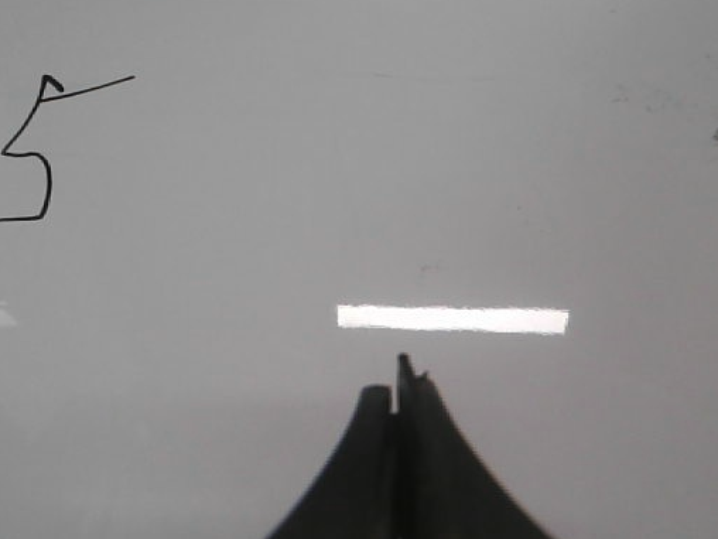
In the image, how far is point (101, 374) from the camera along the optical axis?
34.3 cm

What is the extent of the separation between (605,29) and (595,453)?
0.689 ft

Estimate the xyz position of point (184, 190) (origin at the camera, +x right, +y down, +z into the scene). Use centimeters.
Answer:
(-8.7, -4.0, 35.2)

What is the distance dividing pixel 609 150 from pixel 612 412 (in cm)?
12.7

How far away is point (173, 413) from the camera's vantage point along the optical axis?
33.8 centimetres

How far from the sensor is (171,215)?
35.1 centimetres

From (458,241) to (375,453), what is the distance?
25.9 centimetres

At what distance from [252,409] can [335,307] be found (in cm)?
6.2

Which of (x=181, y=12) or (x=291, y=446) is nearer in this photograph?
(x=291, y=446)

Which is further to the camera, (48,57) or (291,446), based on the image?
(48,57)

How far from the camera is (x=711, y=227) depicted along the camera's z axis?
0.335 meters

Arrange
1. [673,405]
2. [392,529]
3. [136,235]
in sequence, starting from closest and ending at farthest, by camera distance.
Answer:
[392,529]
[673,405]
[136,235]

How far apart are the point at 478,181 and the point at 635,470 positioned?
154 mm

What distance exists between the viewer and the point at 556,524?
0.323 m

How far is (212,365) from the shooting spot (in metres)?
0.340

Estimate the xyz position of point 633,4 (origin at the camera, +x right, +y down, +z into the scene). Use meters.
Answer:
(0.141, -0.135, 0.349)

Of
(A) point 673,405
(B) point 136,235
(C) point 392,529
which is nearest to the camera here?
(C) point 392,529

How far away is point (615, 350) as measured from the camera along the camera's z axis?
0.330m

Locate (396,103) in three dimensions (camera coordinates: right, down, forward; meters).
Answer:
(0.019, -0.084, 0.350)

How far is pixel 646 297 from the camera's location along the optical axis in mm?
332

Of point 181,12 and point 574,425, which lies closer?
point 574,425

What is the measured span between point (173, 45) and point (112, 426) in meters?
0.191

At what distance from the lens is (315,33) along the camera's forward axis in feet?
1.170
